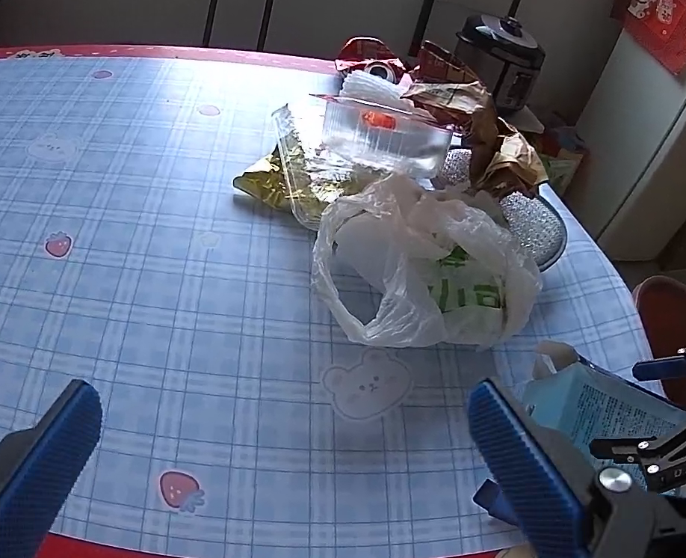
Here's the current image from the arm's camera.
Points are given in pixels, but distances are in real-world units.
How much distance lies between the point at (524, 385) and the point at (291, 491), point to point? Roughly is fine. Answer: 21 centimeters.
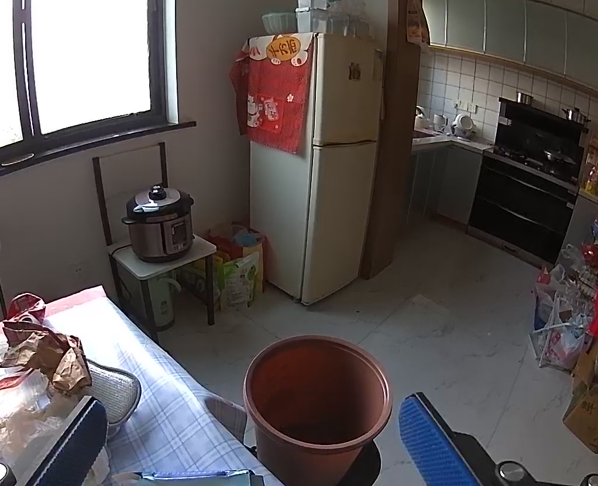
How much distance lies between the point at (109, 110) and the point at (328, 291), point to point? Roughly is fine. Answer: 151 centimeters.
